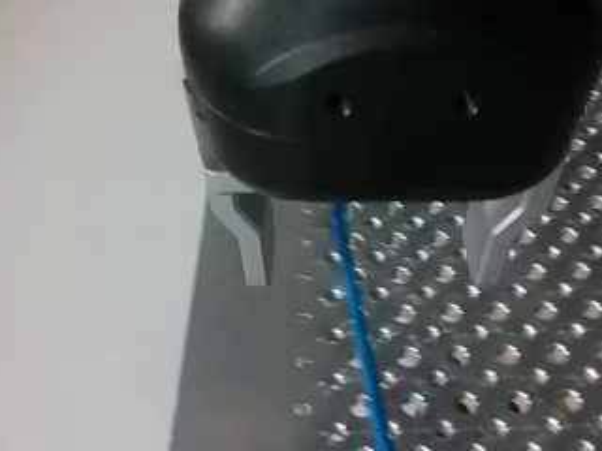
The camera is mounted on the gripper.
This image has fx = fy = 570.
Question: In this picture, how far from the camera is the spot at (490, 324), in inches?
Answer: 9.3 inches

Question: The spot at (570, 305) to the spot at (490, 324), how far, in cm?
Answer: 3.7 centimeters

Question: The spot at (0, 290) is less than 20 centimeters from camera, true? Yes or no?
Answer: No

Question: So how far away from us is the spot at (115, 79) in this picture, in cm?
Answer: 37.5 centimeters

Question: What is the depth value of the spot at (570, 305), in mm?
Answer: 240 millimeters

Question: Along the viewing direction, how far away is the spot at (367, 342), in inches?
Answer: 9.1 inches

